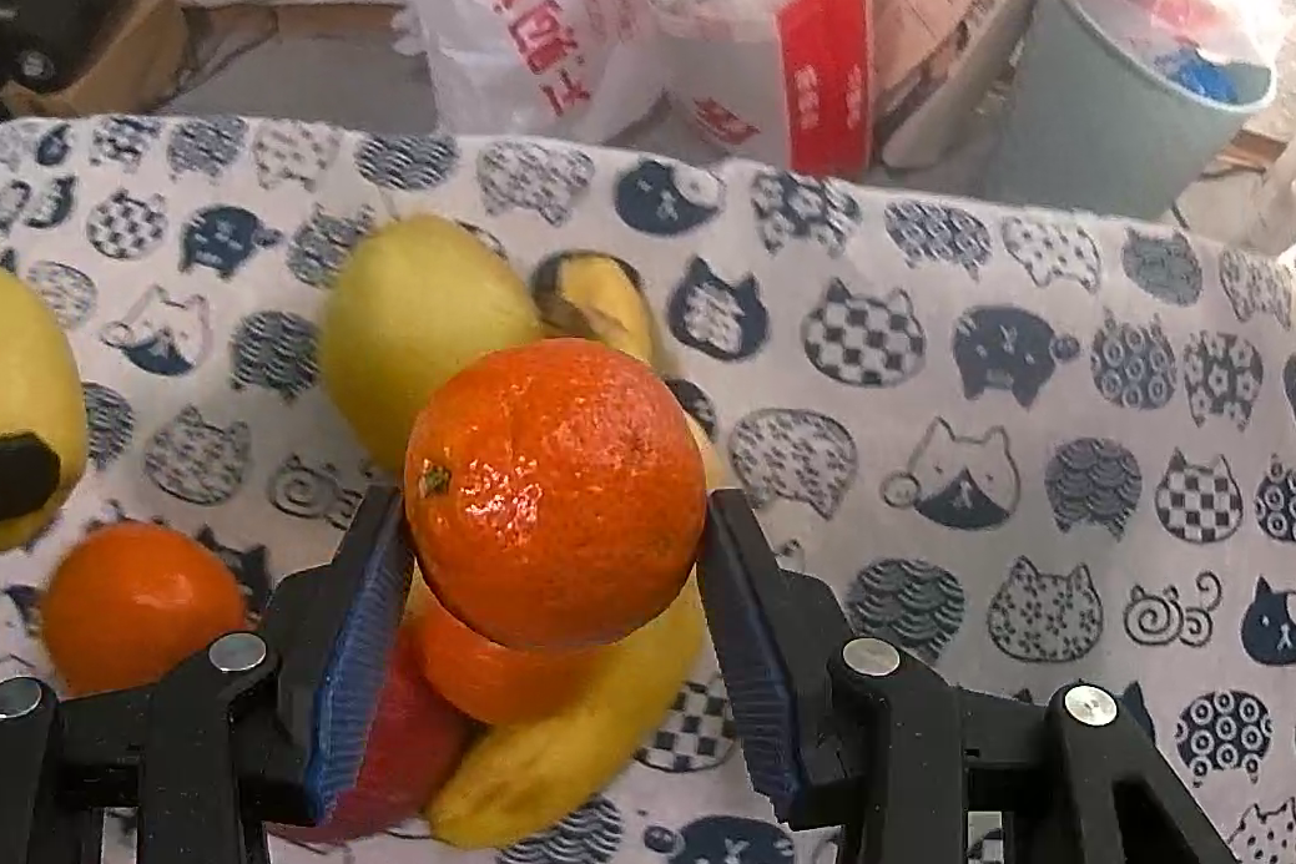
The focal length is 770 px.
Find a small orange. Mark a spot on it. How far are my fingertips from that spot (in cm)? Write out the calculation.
Where the fingertips would meet: at (558, 531), depth ~ 12.9 cm
Small orange: at (554, 465), depth ~ 10.0 cm
Ahead = object depth - fingertip depth = 10.0 - 12.9 = -2.9 cm
Right of the fingertips ~ -0.1 cm
Down from the fingertips ~ -1.7 cm
Straight-line distance = sqrt(ahead**2 + right**2 + down**2) = sqrt((-2.9)**2 + (-0.1)**2 + (-1.7)**2) = 3.4 cm
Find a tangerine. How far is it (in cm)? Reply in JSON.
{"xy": [498, 685], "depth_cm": 17.0}
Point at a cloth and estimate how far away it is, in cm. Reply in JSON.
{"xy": [1045, 443], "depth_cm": 22.5}
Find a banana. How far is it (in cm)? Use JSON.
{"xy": [533, 774], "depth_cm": 18.0}
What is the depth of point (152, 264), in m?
0.30
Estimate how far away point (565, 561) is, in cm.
9.7
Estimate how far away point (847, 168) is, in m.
0.69
